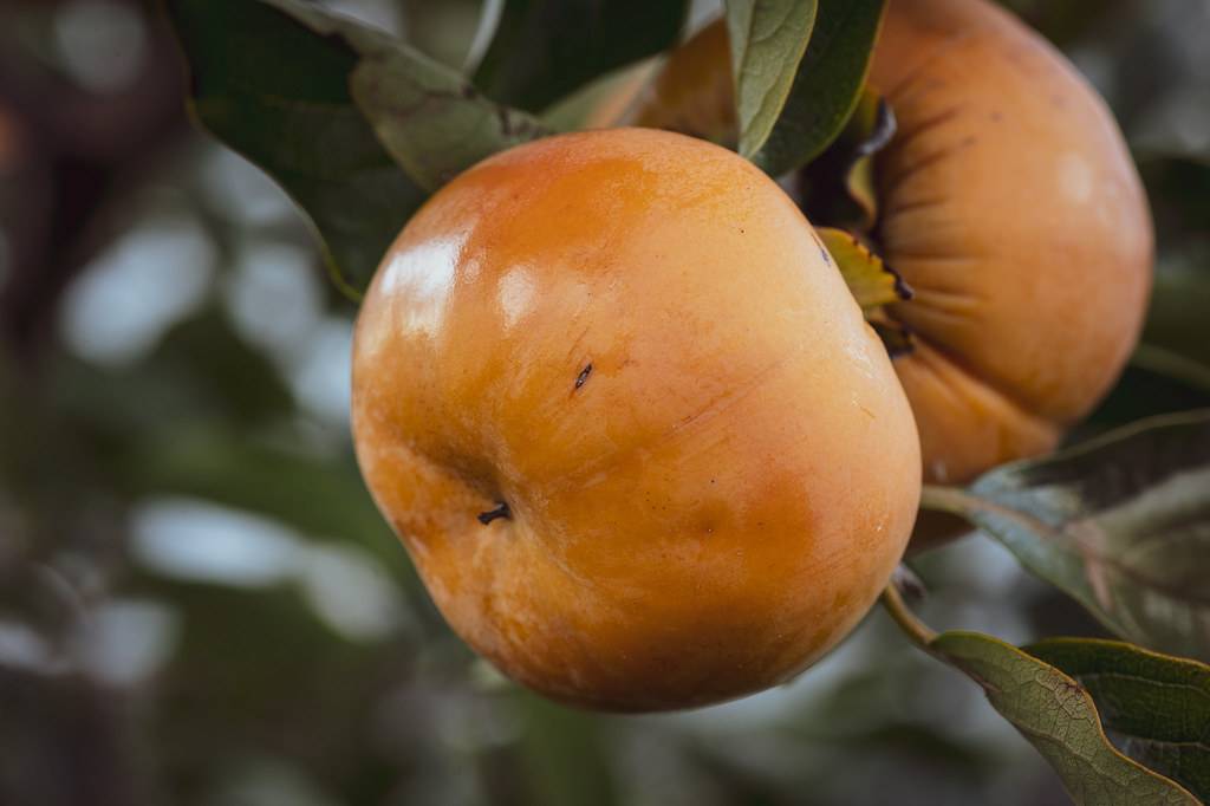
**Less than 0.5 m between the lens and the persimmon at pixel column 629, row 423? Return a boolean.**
true

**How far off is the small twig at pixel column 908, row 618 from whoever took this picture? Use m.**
0.260 m

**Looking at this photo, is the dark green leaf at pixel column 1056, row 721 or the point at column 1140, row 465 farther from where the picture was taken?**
the point at column 1140, row 465

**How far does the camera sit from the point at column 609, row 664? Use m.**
0.231 m

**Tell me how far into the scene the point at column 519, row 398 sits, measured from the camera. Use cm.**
22.2 cm

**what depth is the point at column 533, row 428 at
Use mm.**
222 mm

